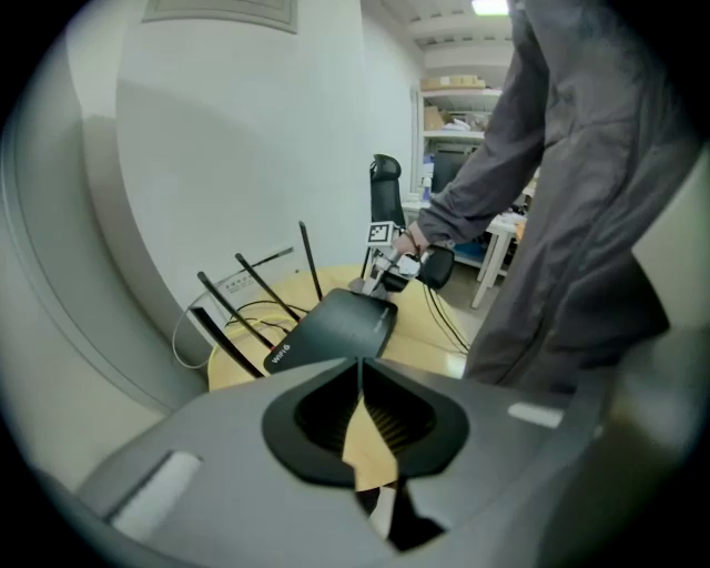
What distance separates the surface at (260, 279) from the router located at (336, 325), in centimetres?
Somewhere around 16.7 cm.
Say how far the surface at (342, 302) is from the surface at (211, 204). [centimetres]
About 43.7 cm apart.
Report the point-to-point distance between the surface at (408, 186) and the surface at (443, 385). [centimetres]
roughly 195.7 cm
In this picture, how far from the camera is the router located at (336, 325), in centimetres?
Looks like 32.6 cm.
Quick one: depth of the surface at (211, 204), in centimetres?
Approximately 33.7 cm.
What is the depth value of the surface at (342, 302), in centimetres?
Around 38.3 cm.
Please estimate how far the surface at (320, 369) lies from the surface at (241, 200). [centimetres]
Roughly 52.4 cm in a straight line.
